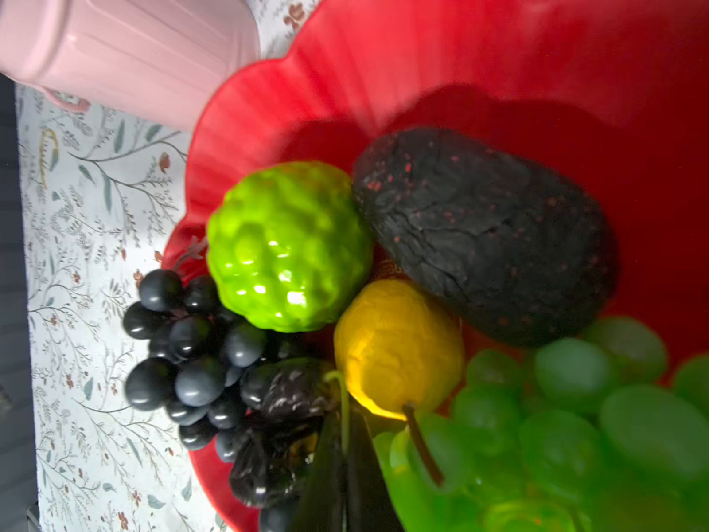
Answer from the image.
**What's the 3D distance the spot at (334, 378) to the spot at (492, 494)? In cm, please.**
~5.5 centimeters

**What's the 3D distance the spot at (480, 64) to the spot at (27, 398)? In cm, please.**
~69.1 centimeters

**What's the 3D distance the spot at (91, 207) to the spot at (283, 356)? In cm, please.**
~31.2 centimeters

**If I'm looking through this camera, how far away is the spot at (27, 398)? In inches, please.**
~17.5 inches

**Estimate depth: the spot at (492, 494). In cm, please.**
~7.9 centimeters

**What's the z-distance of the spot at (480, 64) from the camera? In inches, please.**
~4.0 inches

